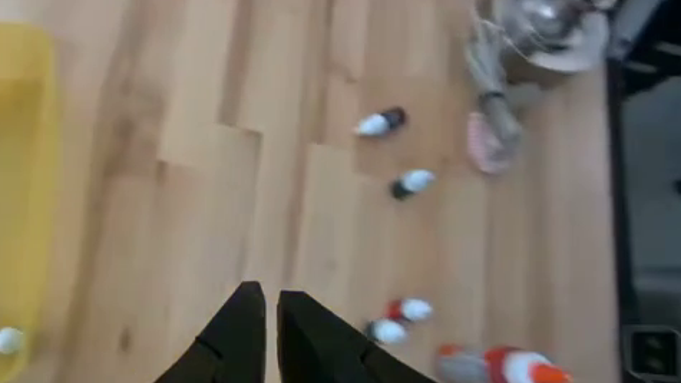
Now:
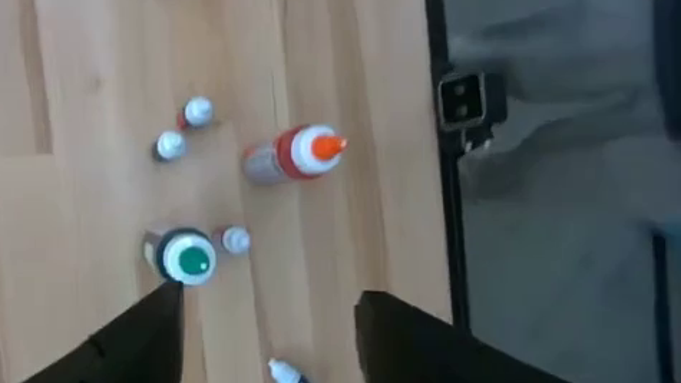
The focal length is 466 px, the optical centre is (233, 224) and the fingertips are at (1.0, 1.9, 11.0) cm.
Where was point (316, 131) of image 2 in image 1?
[532, 357]
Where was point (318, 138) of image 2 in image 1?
[538, 365]
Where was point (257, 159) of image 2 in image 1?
[458, 363]
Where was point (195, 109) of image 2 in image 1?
[417, 309]
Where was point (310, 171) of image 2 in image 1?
out of view
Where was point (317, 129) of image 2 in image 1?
[533, 356]
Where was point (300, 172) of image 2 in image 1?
out of view
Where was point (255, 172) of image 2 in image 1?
[453, 373]
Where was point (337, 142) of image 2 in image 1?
[559, 374]
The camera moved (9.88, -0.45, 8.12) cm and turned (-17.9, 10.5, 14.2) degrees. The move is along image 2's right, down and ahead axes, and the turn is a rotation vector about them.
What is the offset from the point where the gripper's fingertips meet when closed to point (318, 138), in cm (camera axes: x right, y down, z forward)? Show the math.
In image 1: (538, 365)
Lens distortion: small
Without the rotation = (538, 365) rotated by (17.9, -10.5, -14.2) degrees = (429, 151)
Parallax in x = 429 − 318 = 111 px
Pixels from centre = 429 − 233 = 196 px
Depth = (focal length × move right − pixels from centre × move ahead) ÷ parallax = (466 × 9.88 − 196 × 8.12) ÷ 111 = (4604.08 − 1591.52) ÷ 111 = 3012.56 ÷ 111 = 27.1 cm
Right of the camera = (x − centre x) × depth ÷ focal length = (318 − 233) × 27.1 ÷ 466 = 4.9 cm
Down from the camera = (y − centre y) × depth ÷ focal length = (138 − 224) × 27.1 ÷ 466 = -5.0 cm
From the fingertips = (right, down, depth) − fingertips = (4.9, -5.0, 27.1) − (1.0, 1.9, 11.0) = (3.9, -6.9, 16.1) cm
Would closing now pinch that exact spot? no
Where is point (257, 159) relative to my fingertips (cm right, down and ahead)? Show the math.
In image 1: (458, 363)
Lens distortion: small
Without the rotation = (458, 363) rotated by (17.9, -10.5, -14.2) degrees = (363, 167)
Parallax in x = 363 − 257 = 106 px
Pixels from centre = 363 − 233 = 130 px
Depth = (focal length × move right − pixels from centre × move ahead) ÷ parallax = (466 × 9.88 − 130 × 8.12) ÷ 106 = (4604.08 − 1055.6) ÷ 106 = 3548.48 ÷ 106 = 33.5 cm
Right of the camera = (x − centre x) × depth ÷ focal length = (257 − 233) × 33.5 ÷ 466 = 1.7 cm
Down from the camera = (y − centre y) × depth ÷ focal length = (159 − 224) × 33.5 ÷ 466 = -4.7 cm
From the fingertips = (right, down, depth) − fingertips = (1.7, -4.7, 33.5) − (1.0, 1.9, 11.0) = (0.7, -6.6, 22.5) cm
Would closing now pinch that exact spot? no
